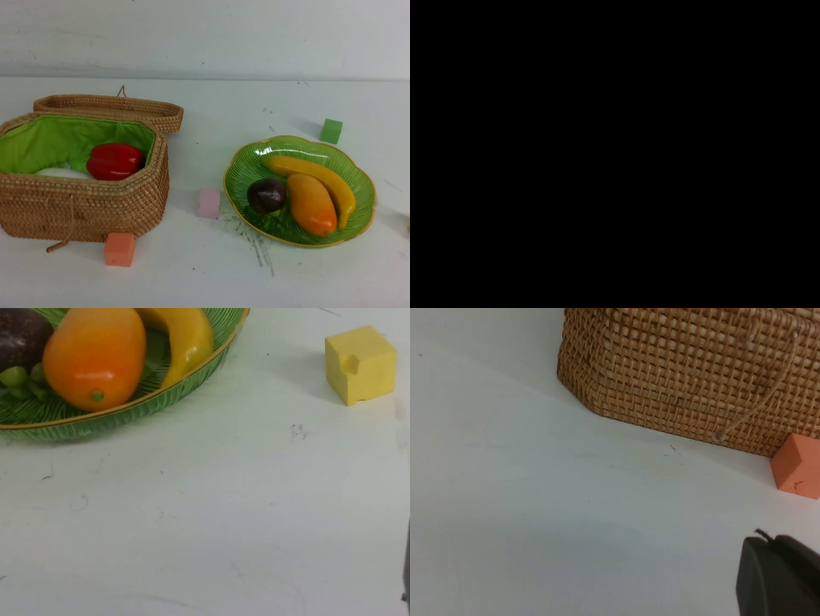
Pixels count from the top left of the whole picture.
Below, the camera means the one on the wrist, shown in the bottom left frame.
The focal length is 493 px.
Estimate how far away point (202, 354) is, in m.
0.348
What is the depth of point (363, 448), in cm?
29.6
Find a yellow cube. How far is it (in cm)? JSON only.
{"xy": [360, 364], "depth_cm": 30.7}
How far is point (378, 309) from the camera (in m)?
0.405
